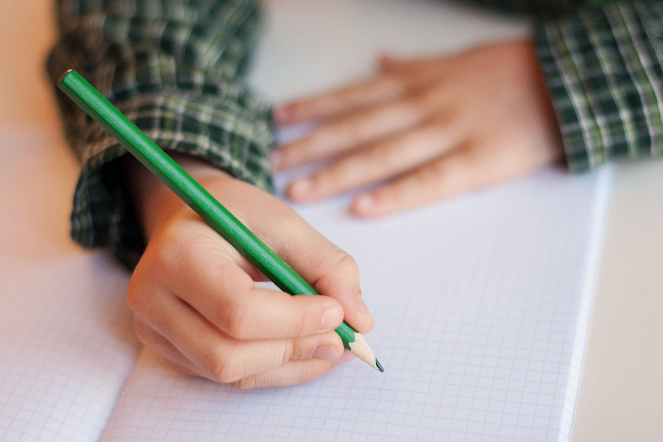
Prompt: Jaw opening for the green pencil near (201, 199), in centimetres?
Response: Somewhere near 0.7cm.

